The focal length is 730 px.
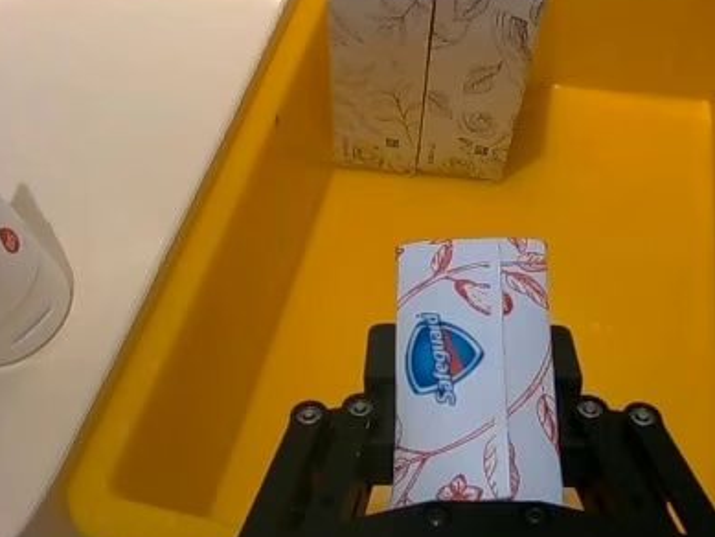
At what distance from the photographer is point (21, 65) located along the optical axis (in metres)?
0.38

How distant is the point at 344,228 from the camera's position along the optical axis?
0.964 ft

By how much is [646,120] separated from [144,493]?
0.24m

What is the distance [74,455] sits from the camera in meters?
0.18

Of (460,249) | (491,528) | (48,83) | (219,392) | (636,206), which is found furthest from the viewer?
(48,83)

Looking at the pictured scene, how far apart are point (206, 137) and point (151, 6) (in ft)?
0.35

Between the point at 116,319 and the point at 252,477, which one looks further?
the point at 116,319

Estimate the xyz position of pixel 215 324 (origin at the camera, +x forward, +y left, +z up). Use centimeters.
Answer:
(22.3, 4.2, -1.6)

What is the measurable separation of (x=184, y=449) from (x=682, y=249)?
0.19 m

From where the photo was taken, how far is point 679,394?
0.24m

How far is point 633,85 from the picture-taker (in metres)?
0.31

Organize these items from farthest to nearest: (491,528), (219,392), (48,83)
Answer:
(48,83) > (219,392) > (491,528)

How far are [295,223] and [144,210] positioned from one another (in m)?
0.08

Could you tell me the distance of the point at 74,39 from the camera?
38.4cm

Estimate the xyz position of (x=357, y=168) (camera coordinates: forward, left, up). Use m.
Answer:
(0.304, 0.000, 0.042)

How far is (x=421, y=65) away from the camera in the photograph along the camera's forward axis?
0.25 metres

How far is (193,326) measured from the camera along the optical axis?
0.21 meters

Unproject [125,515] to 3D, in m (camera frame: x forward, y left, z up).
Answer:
(0.177, 0.053, -0.057)

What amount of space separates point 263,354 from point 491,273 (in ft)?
0.42

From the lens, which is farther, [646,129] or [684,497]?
[646,129]

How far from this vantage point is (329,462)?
5.79 inches

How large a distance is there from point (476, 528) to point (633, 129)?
235 millimetres

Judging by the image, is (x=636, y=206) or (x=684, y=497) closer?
(x=684, y=497)
